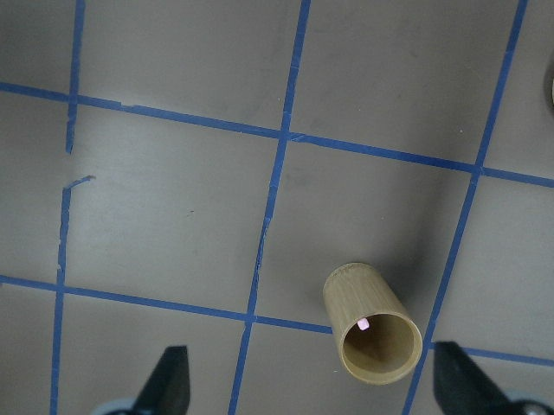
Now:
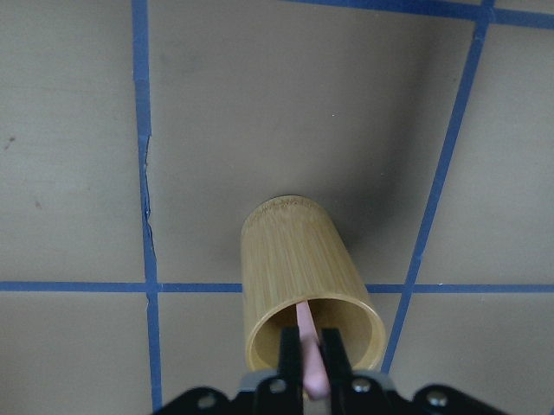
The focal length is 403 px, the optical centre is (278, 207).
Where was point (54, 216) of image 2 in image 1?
[202, 261]
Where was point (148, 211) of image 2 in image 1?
[259, 264]
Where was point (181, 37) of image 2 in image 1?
[300, 166]
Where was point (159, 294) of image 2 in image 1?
[253, 323]
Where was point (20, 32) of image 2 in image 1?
[215, 155]
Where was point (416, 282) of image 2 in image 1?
[432, 340]
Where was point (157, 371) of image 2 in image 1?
[238, 385]
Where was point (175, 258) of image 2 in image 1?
[269, 299]
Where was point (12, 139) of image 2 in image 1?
[192, 211]
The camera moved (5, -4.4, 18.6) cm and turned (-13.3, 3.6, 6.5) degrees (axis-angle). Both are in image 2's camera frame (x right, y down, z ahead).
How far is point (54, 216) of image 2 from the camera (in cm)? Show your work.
Same point in image 1: (202, 261)
Lens distortion: small
Without the rotation = (202, 261) rotated by (13.3, -3.6, -6.5) degrees = (177, 177)
Shift in x = 177 - 54 = 123 px
Pixels from centre = 177 - 278 = -101 px
Depth = (focal length × move right - pixels from centre × move ahead) / shift = (403 × 5 - (-101) × 18.6) / 123 = (2015 - (-1878.6)) / 123 = 3893.6 / 123 = 31.7 cm
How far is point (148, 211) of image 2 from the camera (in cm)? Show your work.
Same point in image 1: (259, 264)
Lens distortion: small
Without the rotation = (259, 264) rotated by (13.3, -3.6, -6.5) degrees = (235, 173)
Shift in x = 235 - 148 = 87 px
Pixels from centre = 235 - 278 = -43 px
Depth = (focal length × move right - pixels from centre × move ahead) / shift = (403 × 5 - (-43) × 18.6) / 87 = (2015 - (-799.8)) / 87 = 2814.8 / 87 = 32.4 cm
